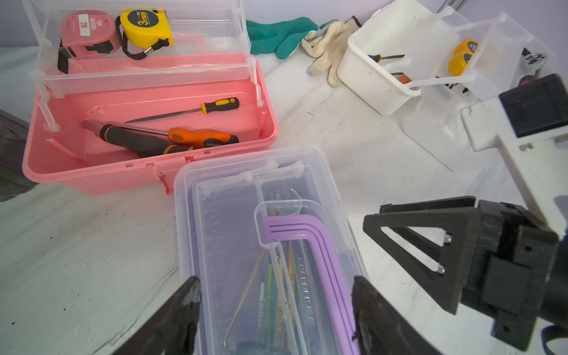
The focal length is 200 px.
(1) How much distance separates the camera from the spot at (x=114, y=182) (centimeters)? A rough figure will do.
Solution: Somewhere near 24 centimeters.
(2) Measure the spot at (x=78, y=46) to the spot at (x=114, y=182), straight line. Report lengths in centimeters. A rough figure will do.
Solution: I get 16 centimeters.
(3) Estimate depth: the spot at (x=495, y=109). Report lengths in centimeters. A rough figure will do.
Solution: Maybe 14 centimeters.
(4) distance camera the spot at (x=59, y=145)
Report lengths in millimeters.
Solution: The spot at (x=59, y=145) sits about 238 millimeters away.
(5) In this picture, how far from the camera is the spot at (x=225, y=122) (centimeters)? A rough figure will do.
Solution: The depth is 34 centimeters.
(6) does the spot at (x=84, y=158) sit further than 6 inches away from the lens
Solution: Yes.
